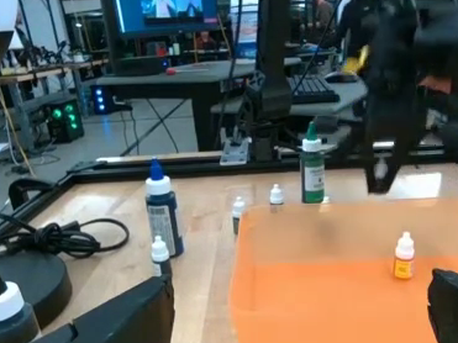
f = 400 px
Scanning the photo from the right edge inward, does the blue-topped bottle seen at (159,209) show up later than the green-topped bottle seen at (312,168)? Yes
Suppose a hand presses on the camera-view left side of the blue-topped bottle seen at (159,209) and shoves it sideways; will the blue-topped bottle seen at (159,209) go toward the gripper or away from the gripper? Toward the gripper
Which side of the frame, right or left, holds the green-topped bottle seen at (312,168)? Right
